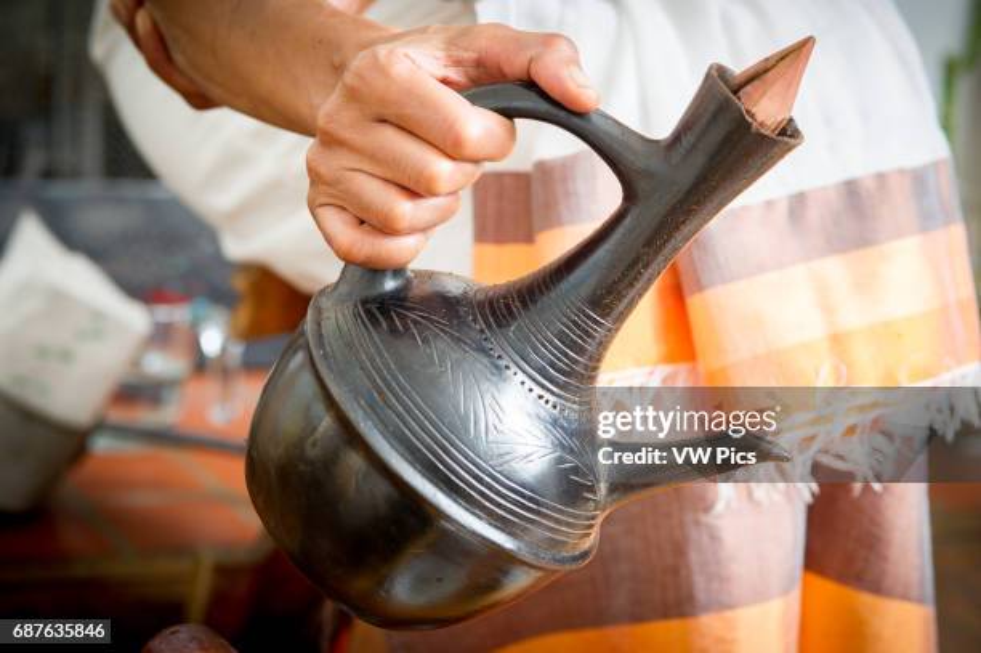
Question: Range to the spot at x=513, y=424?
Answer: 625 mm.

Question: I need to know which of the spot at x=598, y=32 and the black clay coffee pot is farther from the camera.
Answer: The spot at x=598, y=32.

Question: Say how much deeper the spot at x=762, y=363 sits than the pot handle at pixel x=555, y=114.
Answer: 162 mm.

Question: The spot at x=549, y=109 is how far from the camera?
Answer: 619 mm.

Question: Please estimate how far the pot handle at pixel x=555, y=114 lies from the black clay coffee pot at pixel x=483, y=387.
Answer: 106 mm.

